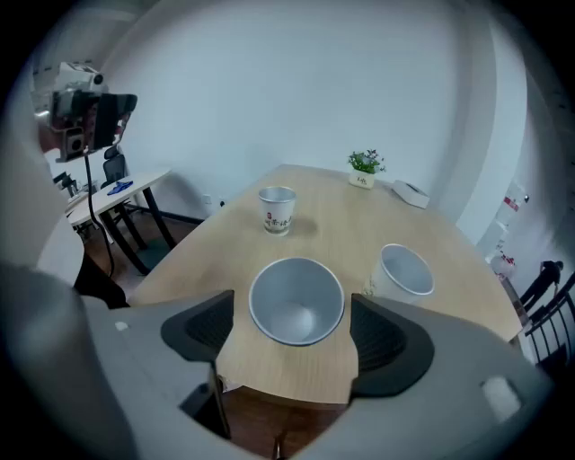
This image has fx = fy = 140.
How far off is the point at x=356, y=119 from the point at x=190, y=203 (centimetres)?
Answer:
165.0 cm
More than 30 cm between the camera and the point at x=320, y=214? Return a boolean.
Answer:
true
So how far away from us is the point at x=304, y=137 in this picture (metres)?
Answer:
0.746 m
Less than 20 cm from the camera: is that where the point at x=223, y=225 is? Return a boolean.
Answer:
false
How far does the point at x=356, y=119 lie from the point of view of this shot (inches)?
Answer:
24.1 in
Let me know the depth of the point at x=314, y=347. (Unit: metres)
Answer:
0.132 m
